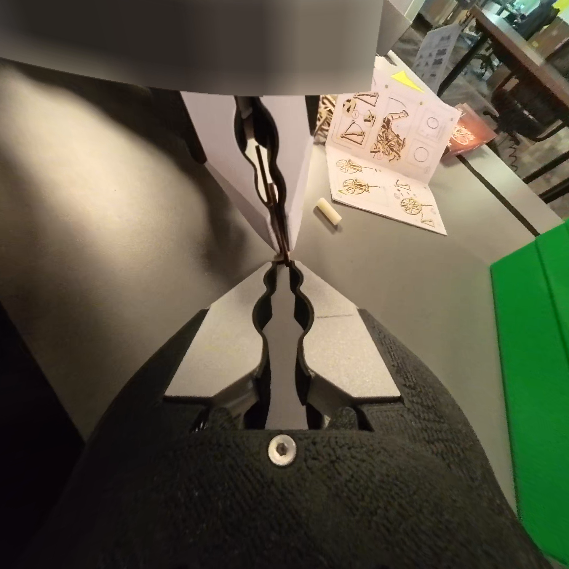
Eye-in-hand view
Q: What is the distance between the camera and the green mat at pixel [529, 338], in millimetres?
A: 216 mm from the camera.
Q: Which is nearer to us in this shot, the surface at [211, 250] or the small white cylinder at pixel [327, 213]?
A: The surface at [211, 250], it seems.
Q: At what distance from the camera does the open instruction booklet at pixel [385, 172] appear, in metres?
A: The camera is 0.304 m from the open instruction booklet at pixel [385, 172].
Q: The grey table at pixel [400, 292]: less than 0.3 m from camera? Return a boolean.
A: true
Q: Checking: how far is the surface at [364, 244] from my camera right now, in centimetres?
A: Approximately 23.3 cm.
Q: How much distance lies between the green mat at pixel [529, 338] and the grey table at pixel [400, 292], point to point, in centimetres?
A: Around 12.2 cm, point to point.
